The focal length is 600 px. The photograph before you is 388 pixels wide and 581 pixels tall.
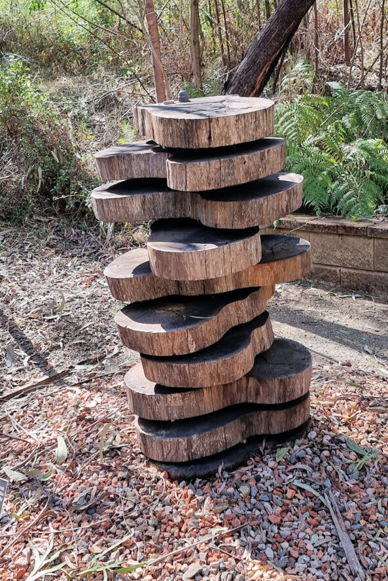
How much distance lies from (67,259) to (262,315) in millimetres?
3265

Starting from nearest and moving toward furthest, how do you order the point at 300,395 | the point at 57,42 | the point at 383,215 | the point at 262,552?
the point at 262,552, the point at 300,395, the point at 383,215, the point at 57,42

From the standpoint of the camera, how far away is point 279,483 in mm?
2594

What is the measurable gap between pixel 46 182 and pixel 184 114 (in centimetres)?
444

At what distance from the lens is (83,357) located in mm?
4000

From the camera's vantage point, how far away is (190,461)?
2.70 meters

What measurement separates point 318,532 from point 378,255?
289cm

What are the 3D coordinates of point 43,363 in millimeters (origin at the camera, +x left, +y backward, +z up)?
(993, -3956, -479)

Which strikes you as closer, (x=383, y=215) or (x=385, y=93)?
(x=383, y=215)

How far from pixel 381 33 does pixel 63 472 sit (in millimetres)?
5165

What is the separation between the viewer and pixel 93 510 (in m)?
2.57

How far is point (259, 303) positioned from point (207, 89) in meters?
4.01

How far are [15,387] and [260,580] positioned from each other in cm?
208

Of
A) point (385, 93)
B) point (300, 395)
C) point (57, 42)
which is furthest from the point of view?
point (57, 42)

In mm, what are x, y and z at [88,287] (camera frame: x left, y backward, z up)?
(901, -5109, 29)

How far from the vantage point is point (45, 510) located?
8.53 feet

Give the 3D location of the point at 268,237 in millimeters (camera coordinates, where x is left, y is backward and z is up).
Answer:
(-369, -2931, 262)

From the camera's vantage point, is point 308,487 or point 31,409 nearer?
point 308,487

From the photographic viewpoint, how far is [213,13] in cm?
730

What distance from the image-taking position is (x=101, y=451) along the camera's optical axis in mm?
2869

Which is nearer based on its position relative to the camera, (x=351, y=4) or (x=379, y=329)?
(x=379, y=329)

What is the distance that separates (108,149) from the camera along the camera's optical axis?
2.71 m

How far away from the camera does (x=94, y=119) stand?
7318 millimetres
